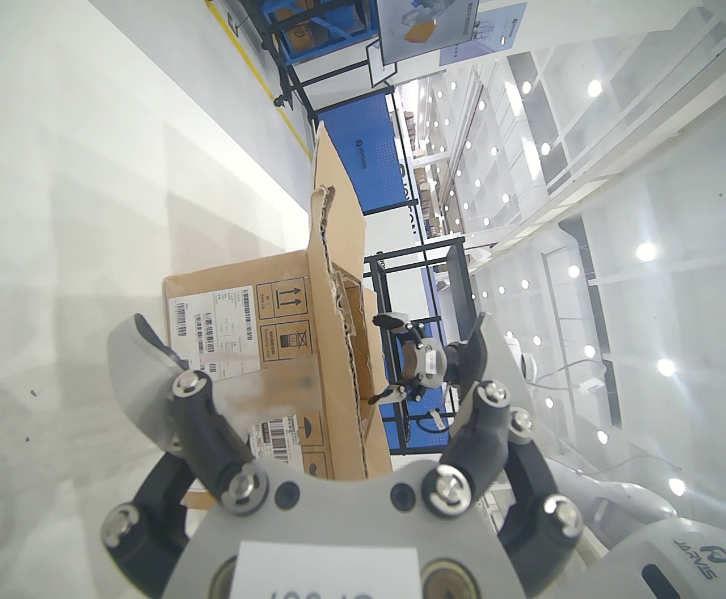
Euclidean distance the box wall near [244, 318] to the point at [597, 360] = 562 cm
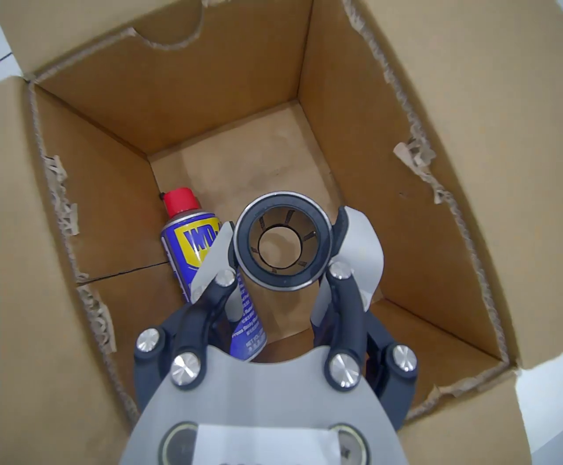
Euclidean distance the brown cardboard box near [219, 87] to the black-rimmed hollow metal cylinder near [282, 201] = 17 cm
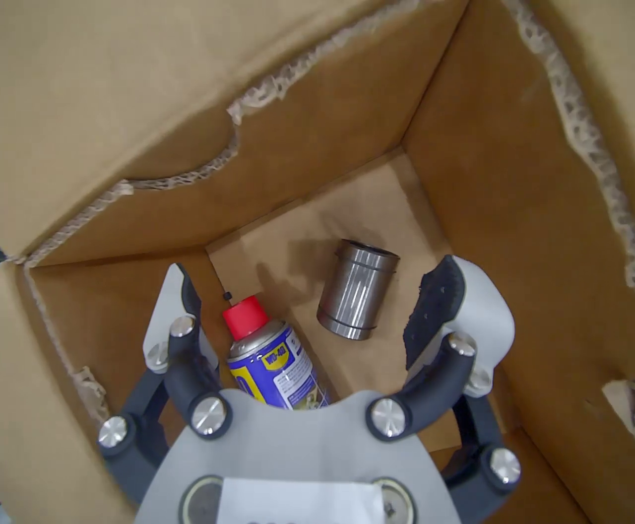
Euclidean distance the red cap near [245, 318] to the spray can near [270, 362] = 4 cm
